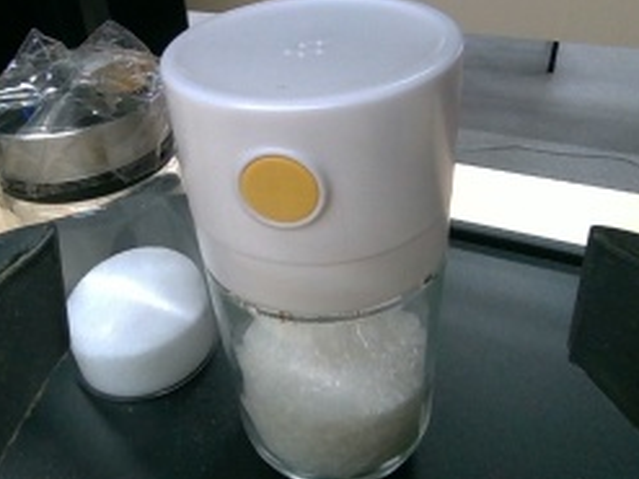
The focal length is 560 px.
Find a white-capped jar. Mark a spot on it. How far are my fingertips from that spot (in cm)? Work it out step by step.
Where the fingertips would meet: pixel (310, 250), depth ≈ 11.2 cm
White-capped jar: pixel (314, 247), depth ≈ 10.5 cm
Forward = object depth - fingertip depth = 10.5 - 11.2 = -0.7 cm
Right of the fingertips ≈ 0.0 cm
Down from the fingertips ≈ -0.1 cm
Straight-line distance = sqrt(forward^2 + right^2 + down^2) = sqrt((-0.7)^2 + 0.0^2 + (-0.1)^2) = 0.7 cm
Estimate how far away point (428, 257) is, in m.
0.118
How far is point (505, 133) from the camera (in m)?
1.664
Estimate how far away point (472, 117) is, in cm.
175.4
